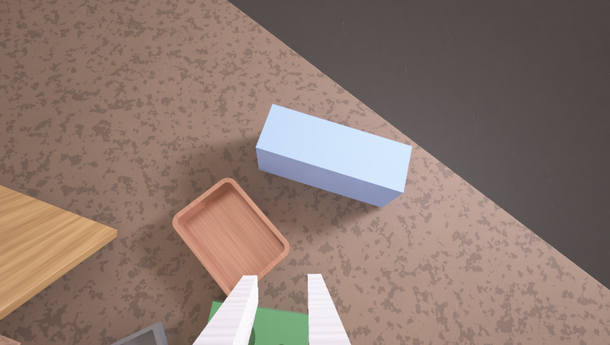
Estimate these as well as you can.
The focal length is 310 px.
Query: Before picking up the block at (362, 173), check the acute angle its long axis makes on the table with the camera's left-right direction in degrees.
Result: 16°
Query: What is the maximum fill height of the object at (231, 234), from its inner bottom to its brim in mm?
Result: 17 mm
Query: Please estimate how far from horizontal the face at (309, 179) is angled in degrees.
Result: 90°
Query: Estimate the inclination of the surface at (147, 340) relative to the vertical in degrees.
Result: 90°
